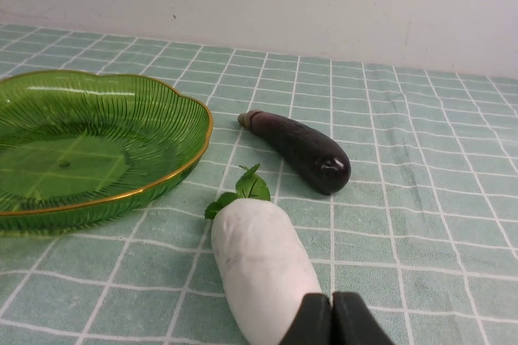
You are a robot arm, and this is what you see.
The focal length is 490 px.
gripper opening for the eggplant ... 3.8 centimeters
distance from camera to the eggplant ... 41.6 centimeters
